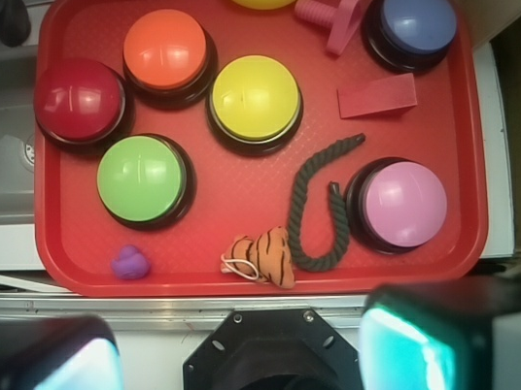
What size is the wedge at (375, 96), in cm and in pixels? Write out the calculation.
Physical span: about 6.7 cm
Endpoints: (338, 103), (415, 89)
Span in the image = sqrt((415 - 338)^2 + (103 - 89)^2) = 78 px
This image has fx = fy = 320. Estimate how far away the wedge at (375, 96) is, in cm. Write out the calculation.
Distance from the camera = focal length * physical span / span in the image = 320 * 6.7 / 78 = 27.5 cm
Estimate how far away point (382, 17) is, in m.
0.274
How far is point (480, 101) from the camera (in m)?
0.307
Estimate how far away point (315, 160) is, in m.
0.288
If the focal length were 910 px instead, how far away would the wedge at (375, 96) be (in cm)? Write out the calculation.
Distance from the camera = focal length * physical span / span in the image = 910 * 6.7 / 78 = 78.2 cm
